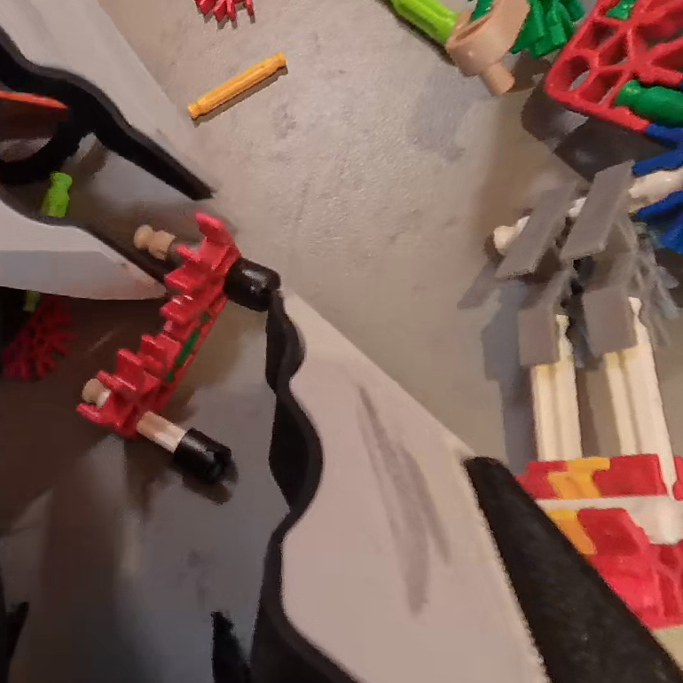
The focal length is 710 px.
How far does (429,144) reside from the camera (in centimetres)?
16.8

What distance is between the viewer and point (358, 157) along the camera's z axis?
0.556 ft

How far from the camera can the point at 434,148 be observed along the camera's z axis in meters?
0.168

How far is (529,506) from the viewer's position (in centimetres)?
9.4

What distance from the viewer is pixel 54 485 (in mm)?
154

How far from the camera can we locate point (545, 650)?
76 millimetres

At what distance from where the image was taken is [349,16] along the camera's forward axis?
180mm

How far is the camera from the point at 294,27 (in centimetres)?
18.2
